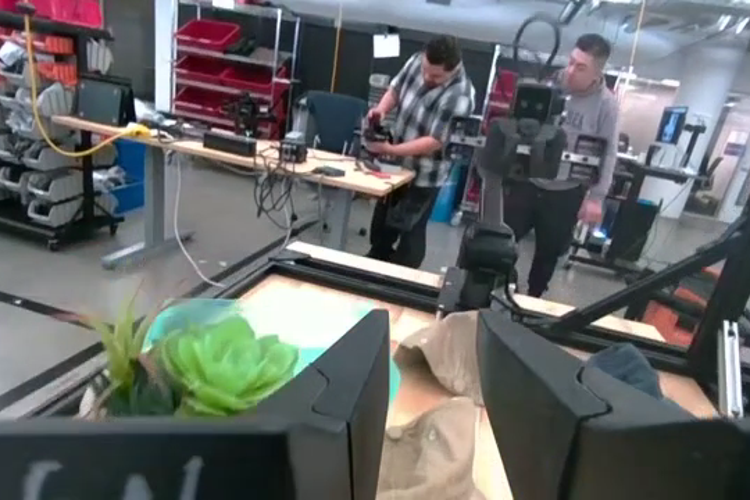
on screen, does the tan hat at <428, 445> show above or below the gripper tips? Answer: Below.
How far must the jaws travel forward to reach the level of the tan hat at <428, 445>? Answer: 9.7 inches.
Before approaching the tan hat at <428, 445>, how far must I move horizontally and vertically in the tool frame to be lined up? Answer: 0.9 inches right and 10.4 inches down.
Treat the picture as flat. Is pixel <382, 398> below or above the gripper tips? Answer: Below.
